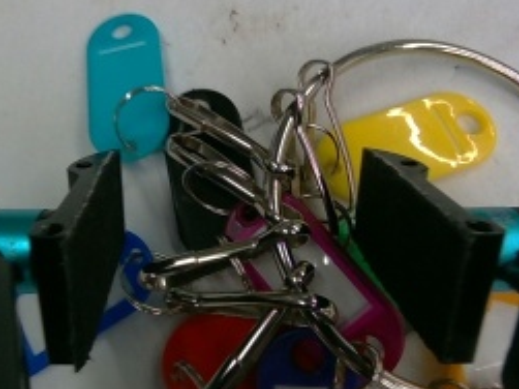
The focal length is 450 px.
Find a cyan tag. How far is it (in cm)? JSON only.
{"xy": [118, 81], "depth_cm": 12.4}
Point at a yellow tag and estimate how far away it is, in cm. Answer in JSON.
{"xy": [426, 129], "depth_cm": 11.7}
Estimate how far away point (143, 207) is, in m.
0.118
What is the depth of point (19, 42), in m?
0.136
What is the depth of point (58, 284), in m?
0.064
